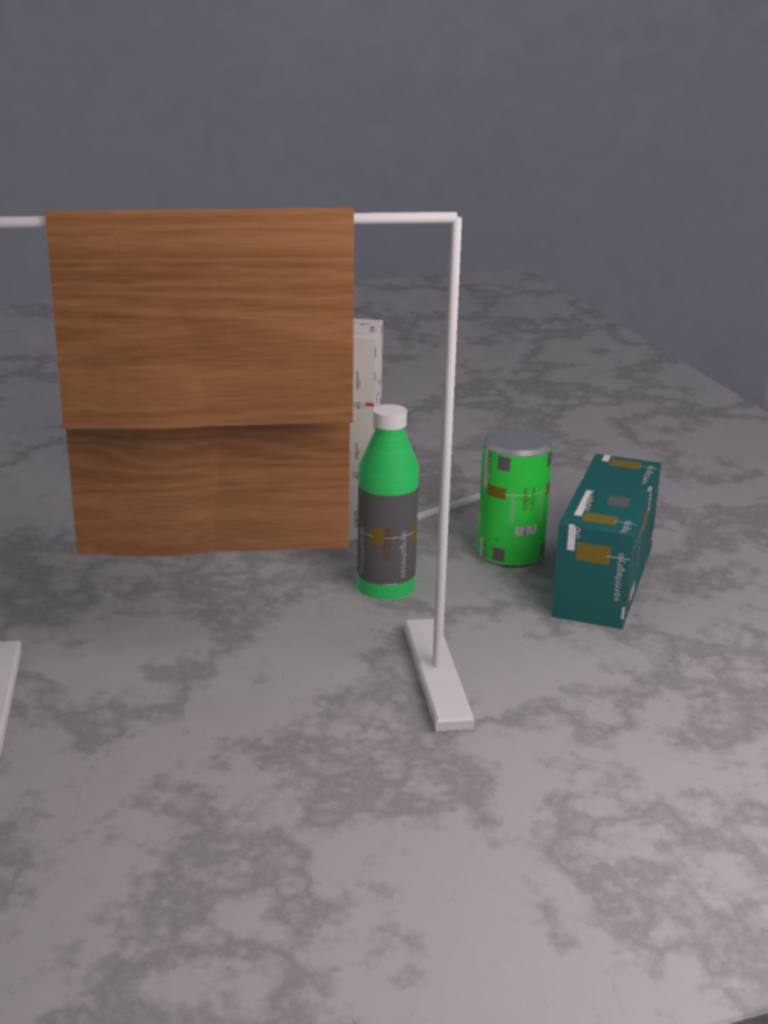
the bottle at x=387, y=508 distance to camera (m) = 1.19
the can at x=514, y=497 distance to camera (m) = 1.26
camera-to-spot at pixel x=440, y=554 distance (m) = 1.06
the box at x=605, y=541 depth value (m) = 1.16
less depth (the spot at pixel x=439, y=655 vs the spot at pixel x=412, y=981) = spot at pixel x=412, y=981
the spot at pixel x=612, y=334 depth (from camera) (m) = 2.00
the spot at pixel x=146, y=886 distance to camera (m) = 0.87
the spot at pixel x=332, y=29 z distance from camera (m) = 3.43
